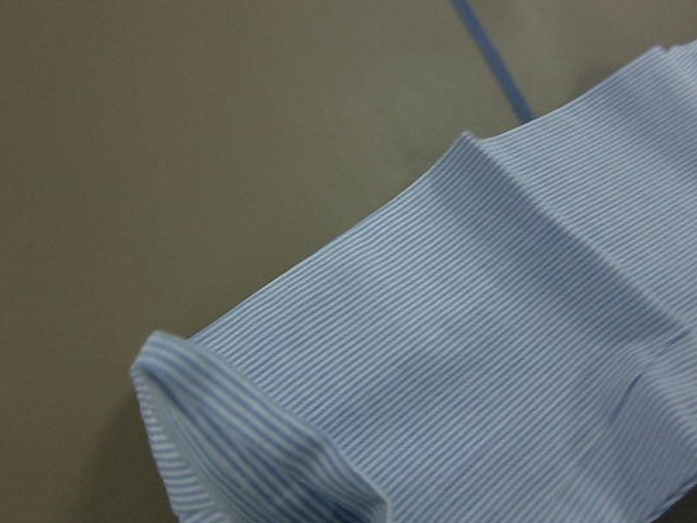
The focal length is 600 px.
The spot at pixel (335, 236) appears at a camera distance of 26.9 cm.
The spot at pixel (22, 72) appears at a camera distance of 28.2 cm.
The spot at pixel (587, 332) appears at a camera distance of 26.6 cm.
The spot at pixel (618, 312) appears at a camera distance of 27.4 cm.
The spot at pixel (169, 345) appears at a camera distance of 18.8 cm.
